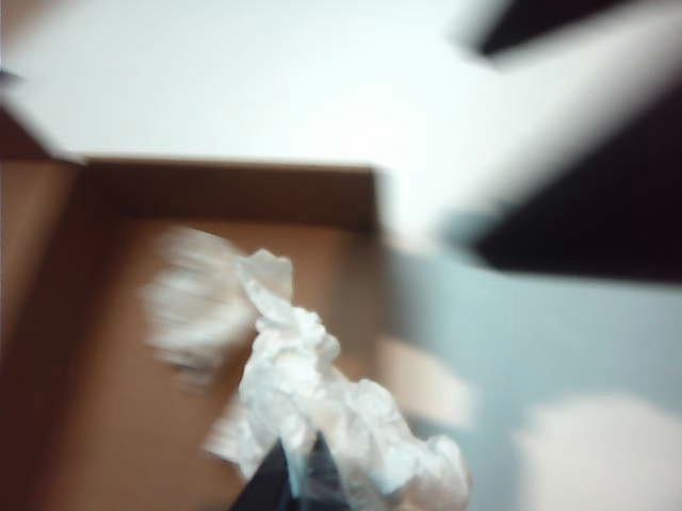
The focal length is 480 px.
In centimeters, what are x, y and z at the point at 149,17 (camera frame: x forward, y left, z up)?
(43.3, 17.9, 21.3)

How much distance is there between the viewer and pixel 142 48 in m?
0.41

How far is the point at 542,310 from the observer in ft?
0.93

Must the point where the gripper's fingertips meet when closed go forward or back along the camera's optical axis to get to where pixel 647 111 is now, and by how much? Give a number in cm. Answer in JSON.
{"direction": "back", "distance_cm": 3.0}

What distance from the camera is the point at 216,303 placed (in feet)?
0.89

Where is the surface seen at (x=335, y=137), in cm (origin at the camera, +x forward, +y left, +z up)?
(35.5, 1.1, 8.7)

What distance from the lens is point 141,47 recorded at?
0.42 metres

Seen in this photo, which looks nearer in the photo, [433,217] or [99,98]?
[433,217]

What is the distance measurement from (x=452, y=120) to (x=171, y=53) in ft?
0.80

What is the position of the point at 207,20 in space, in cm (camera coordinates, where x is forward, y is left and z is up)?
(42.5, 12.5, 20.6)

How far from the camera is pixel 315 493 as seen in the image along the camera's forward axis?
3.09 inches

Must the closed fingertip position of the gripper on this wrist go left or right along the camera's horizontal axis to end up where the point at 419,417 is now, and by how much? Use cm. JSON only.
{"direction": "right", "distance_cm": 4.7}

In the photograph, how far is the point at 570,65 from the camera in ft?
1.21

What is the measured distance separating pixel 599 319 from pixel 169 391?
24.8cm

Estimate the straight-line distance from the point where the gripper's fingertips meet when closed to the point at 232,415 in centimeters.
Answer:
18.5

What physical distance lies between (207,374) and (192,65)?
0.26 m

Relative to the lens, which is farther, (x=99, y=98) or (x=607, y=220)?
(x=99, y=98)

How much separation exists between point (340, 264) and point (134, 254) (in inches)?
5.39

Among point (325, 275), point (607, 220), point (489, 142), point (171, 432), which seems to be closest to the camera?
point (607, 220)

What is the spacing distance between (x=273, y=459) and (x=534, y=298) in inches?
9.28

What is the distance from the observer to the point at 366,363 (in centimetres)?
27.6

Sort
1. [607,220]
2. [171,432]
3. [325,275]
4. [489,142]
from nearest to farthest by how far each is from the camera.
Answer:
[607,220]
[171,432]
[325,275]
[489,142]

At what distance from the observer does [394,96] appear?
0.37 metres

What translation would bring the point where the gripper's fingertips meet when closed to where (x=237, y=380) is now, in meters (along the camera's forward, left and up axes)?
(0.181, 0.055, -0.033)

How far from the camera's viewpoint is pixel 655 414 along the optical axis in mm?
252

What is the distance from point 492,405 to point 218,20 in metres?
0.38

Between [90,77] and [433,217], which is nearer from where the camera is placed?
[433,217]
